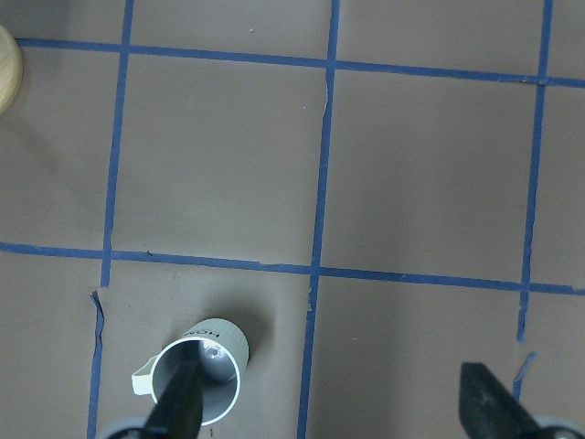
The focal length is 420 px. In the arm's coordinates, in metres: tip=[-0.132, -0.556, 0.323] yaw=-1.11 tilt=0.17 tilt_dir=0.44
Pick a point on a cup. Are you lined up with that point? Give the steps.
Cup: at (196, 379)
Going straight down, the gripper lands at: (308, 288)
Error right in the picture ≈ -0.044 m
Error up in the picture ≈ 0.006 m, after correcting for the viewing angle (in raw pixels, the point is below the landing spot)
Picture right, in the arm's axes = (cos(yaw), sin(yaw)) = (cos(-1.11), sin(-1.11)) = (0.445, -0.896)
Picture up, in the arm's axes = (-sin(yaw), cos(yaw)) = (0.896, 0.445)
Move = error right · picture right + error up · picture up = -0.044 · (0.445, -0.896) + 0.006 · (0.896, 0.445) = (-0.014, 0.042) m
New position = tip + move = (-0.132, -0.556) + (-0.014, 0.042) = (-0.146, -0.514) m
Length of the move = √((-0.014)² + 0.042²) = 0.044 m
Lined up (within 0.02 m)? 0.044 ≥ 0.02, so no
